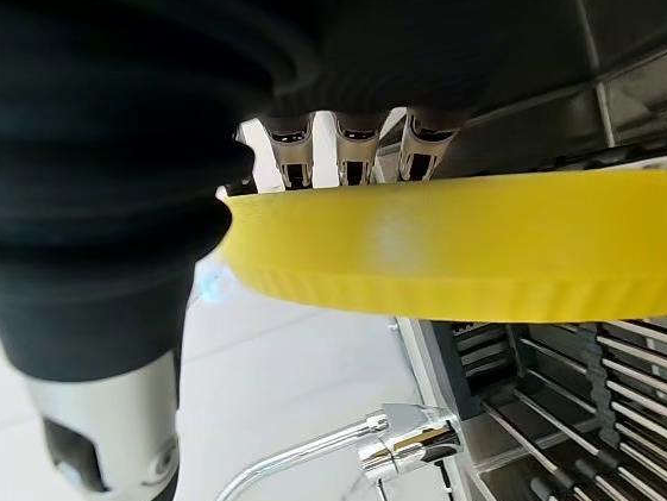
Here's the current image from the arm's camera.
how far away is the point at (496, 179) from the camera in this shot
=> 90 mm
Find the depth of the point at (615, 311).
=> 99 mm
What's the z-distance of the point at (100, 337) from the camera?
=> 63 mm
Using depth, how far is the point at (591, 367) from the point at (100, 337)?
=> 348 mm
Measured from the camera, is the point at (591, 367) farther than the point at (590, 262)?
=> yes
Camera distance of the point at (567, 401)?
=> 332 mm
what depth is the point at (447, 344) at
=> 411 mm
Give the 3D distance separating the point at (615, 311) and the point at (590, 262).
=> 23 mm
